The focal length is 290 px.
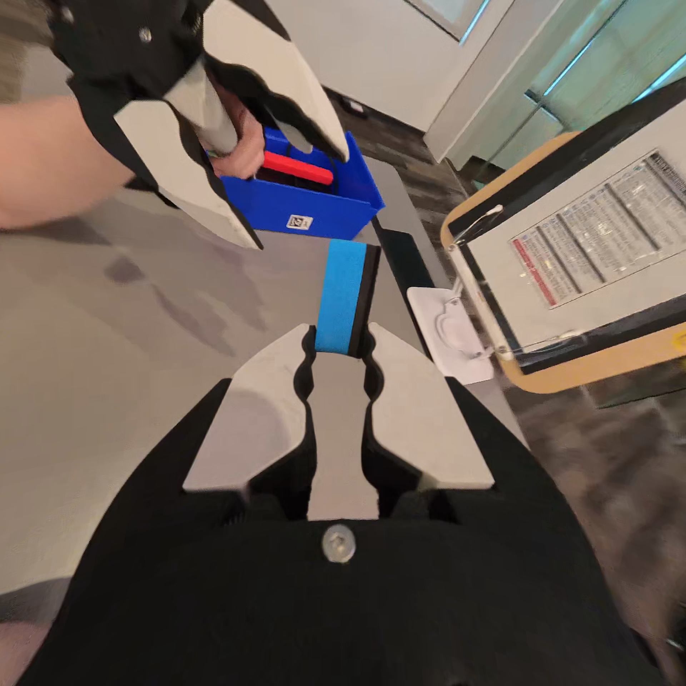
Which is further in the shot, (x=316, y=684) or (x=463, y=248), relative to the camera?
(x=463, y=248)

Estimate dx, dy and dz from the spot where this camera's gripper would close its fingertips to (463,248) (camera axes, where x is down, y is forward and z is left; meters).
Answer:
(-0.153, 0.342, -0.206)

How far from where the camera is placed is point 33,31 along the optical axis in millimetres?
1384

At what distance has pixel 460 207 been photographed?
50.4 cm

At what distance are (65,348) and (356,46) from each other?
10.397 ft

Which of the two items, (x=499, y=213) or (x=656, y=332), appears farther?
(x=499, y=213)

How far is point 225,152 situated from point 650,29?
17.362 feet

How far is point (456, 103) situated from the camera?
2.854 m

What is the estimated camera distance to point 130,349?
0.327 m

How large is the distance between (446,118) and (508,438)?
12.612ft

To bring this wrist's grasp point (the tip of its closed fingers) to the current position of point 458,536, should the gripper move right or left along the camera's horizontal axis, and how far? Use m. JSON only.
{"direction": "right", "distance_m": 0.022}

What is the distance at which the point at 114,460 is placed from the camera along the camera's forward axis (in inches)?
11.00

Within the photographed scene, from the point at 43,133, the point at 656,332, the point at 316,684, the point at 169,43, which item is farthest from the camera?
the point at 656,332

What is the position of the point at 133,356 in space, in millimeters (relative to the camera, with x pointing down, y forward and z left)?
(15, 326, 237)

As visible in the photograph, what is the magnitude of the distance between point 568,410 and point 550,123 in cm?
356.7

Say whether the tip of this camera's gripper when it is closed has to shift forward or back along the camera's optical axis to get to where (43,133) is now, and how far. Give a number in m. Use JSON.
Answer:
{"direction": "forward", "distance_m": 0.098}

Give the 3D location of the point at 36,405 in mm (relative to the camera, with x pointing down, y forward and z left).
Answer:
(59, 271, 288)

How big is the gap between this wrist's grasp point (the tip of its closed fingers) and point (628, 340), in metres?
0.407

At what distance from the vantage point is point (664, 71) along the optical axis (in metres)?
3.474

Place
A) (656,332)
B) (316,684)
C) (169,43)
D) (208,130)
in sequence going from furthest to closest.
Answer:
(656,332) > (208,130) > (169,43) > (316,684)

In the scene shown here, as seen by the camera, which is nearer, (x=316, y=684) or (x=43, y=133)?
(x=316, y=684)

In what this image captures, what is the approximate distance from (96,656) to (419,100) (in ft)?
12.537

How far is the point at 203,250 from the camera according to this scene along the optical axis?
0.427 metres

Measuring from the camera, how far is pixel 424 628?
4.1cm

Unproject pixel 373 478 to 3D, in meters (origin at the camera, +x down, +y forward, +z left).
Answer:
(0.035, 0.075, -0.008)

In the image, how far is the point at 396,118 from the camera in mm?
2937

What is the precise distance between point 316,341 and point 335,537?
0.264 feet
